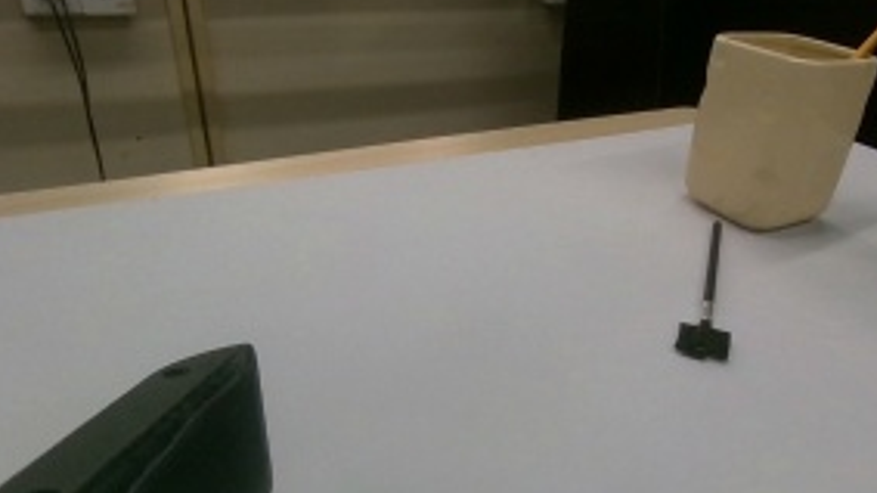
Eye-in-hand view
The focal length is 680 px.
Prompt: Tell me how wide the pale beige cup is. Use centimetres. Round it.
Response: 9 centimeters

Prompt: Find the depth of the pale beige cup. Use centimetres. Round it.
Response: 39 centimeters

